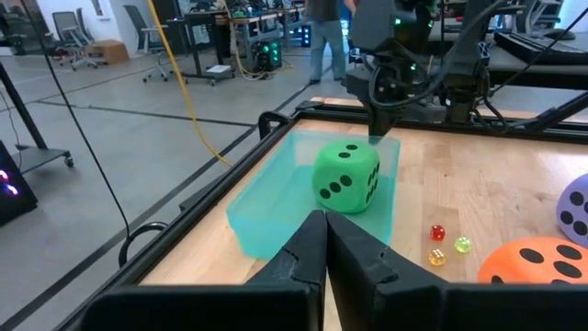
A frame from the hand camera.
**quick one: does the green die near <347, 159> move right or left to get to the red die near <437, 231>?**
right

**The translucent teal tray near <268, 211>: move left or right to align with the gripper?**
right

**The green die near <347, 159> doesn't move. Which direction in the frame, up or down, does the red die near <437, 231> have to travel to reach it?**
up

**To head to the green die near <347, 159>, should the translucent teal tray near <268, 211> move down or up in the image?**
up

